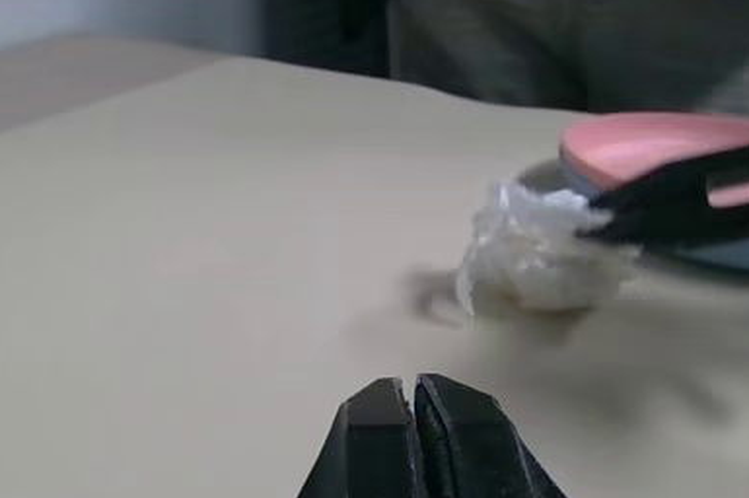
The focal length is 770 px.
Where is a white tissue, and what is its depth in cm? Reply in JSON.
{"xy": [526, 253], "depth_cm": 30.4}
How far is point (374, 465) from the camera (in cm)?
7.3
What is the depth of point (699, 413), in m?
0.27
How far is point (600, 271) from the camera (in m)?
0.30
